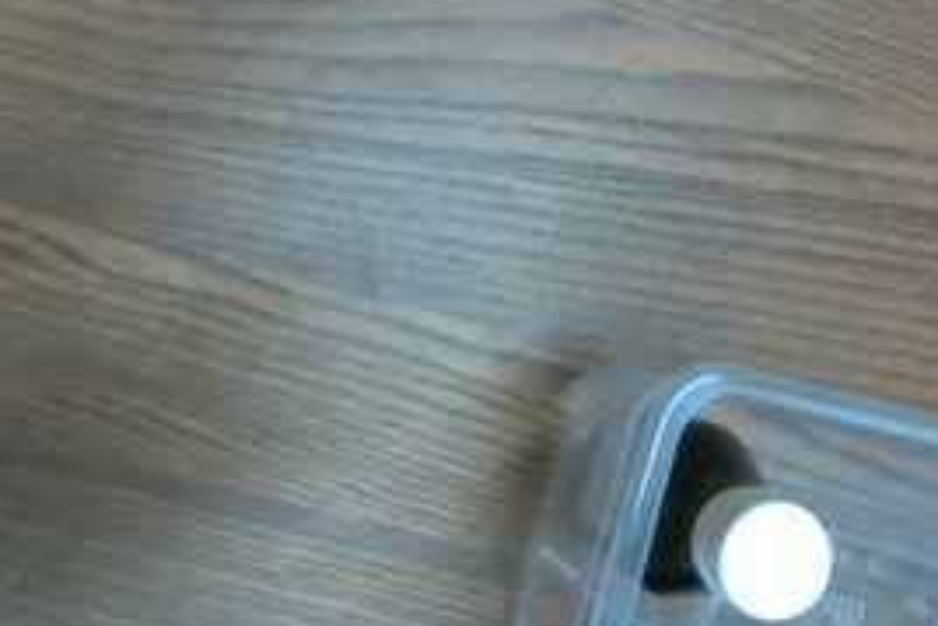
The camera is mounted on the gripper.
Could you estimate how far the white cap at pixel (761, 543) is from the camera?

28.1 centimeters

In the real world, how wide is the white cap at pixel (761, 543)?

3.5 centimeters

